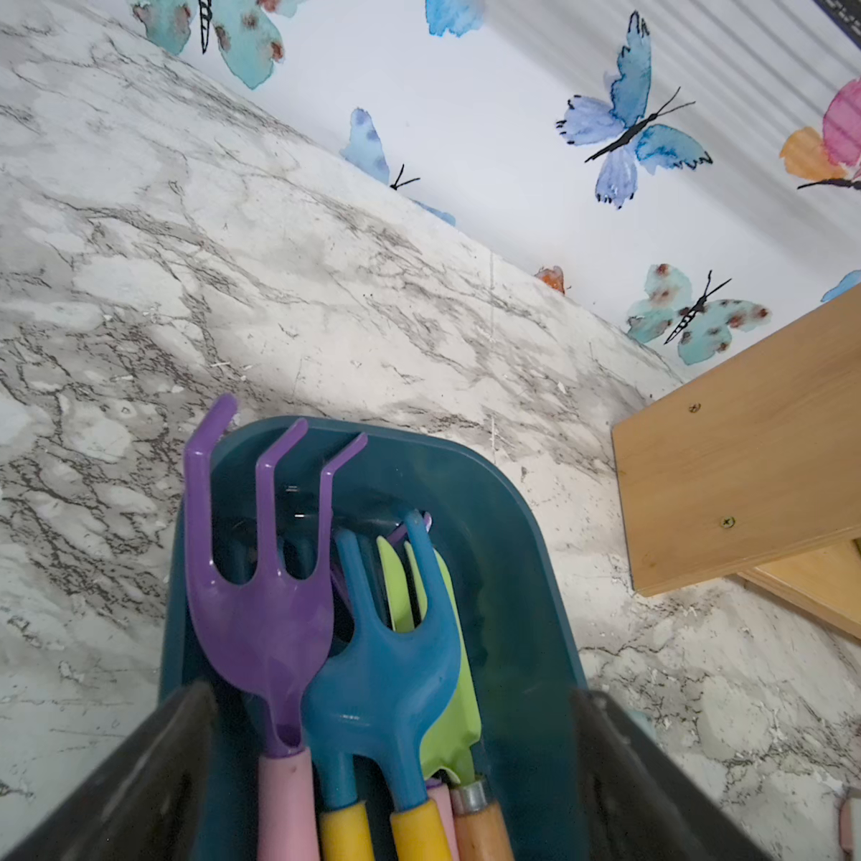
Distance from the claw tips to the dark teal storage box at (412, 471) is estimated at 14.5 centimeters.
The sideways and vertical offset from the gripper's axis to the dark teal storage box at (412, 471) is 1.2 centimeters to the right and 3.2 centimeters down.
